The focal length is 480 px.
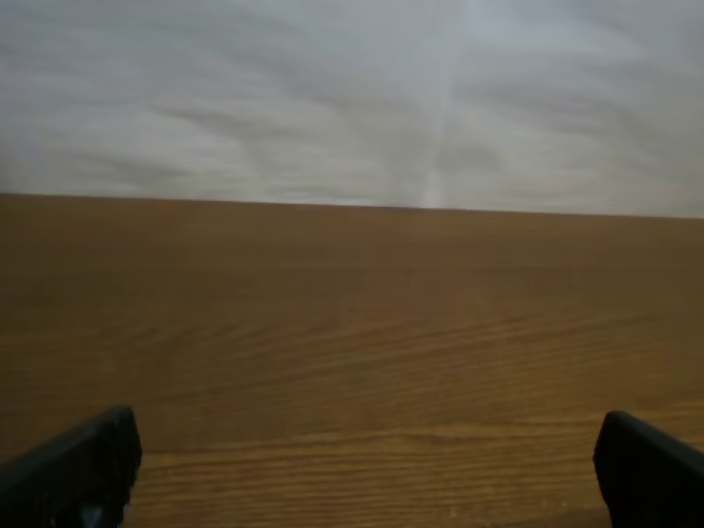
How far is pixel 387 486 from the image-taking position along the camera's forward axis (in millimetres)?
286

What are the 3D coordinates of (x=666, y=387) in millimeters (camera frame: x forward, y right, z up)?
(394, 268, -106)

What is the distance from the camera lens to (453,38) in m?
0.56

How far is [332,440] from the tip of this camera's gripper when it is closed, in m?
0.23

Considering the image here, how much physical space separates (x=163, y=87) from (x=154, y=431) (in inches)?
15.62

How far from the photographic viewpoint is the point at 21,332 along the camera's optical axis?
1.202 feet

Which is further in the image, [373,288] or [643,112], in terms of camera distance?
[643,112]

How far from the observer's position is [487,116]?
2.044 ft

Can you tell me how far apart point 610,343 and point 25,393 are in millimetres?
477

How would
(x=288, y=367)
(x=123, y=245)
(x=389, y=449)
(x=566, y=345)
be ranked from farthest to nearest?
(x=123, y=245)
(x=566, y=345)
(x=288, y=367)
(x=389, y=449)

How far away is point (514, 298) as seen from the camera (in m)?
0.49

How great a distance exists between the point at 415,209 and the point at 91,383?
463mm

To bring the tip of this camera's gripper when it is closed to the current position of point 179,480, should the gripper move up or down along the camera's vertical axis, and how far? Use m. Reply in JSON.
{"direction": "down", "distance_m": 0.089}

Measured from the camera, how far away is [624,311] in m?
0.49

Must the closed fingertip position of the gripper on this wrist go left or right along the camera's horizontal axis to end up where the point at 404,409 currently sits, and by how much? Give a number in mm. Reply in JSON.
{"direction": "right", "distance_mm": 35}

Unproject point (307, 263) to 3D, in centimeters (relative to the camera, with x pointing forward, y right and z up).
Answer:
(50.7, -4.7, 0.1)

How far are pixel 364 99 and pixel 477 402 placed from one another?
1.287 feet

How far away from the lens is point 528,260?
572 mm

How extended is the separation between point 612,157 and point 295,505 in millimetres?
659

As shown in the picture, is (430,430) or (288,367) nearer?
(430,430)

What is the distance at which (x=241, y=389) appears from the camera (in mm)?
342

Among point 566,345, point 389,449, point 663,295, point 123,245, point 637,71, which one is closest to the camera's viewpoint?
point 389,449

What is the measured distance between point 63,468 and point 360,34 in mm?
558

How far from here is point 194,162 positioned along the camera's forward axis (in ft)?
1.93

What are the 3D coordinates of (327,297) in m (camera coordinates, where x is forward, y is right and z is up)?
(0.456, -0.023, -0.032)

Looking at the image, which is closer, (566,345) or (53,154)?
(566,345)

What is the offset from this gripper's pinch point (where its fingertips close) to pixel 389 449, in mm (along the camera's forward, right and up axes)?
(213, 22, -86)
